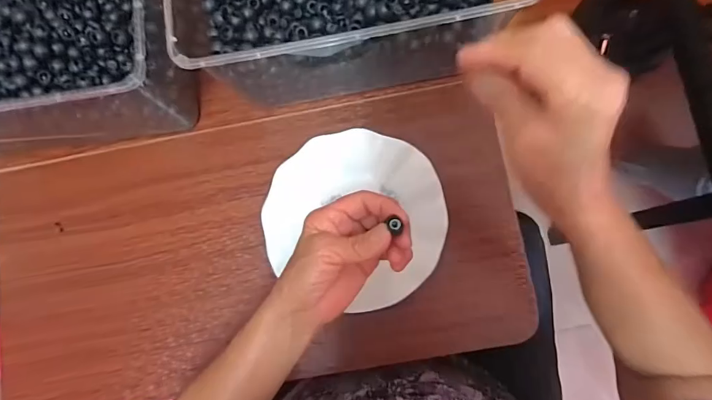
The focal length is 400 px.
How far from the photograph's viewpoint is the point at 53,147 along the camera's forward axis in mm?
501

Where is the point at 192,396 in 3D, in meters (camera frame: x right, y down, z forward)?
(-0.142, 0.171, 0.342)

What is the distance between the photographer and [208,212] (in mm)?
458

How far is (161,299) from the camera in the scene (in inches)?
17.57

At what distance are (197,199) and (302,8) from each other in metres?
0.233

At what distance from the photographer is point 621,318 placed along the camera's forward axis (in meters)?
0.299

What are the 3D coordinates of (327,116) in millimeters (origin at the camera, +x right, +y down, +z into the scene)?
(-32, -95, 470)

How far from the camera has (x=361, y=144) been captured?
16.85 inches

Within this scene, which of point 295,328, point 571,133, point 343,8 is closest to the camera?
point 571,133

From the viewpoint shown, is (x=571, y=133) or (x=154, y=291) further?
(x=154, y=291)

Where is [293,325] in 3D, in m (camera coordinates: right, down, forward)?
(-0.051, 0.102, 0.322)

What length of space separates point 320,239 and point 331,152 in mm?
146

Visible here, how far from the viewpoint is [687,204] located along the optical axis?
48.8 centimetres

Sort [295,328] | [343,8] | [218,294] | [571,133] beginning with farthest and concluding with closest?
[218,294], [343,8], [295,328], [571,133]

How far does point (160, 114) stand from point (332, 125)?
0.177 m

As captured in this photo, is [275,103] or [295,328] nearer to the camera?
[295,328]

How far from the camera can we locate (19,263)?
45.3cm

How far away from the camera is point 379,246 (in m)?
0.301

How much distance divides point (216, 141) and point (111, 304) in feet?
0.710

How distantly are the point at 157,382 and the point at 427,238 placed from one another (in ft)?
1.060

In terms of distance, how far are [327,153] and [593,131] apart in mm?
267

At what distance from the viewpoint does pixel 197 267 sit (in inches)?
17.74

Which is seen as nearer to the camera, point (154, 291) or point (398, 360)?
point (398, 360)
